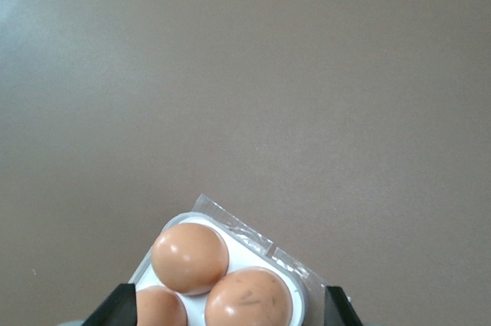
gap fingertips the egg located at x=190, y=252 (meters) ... 0.032
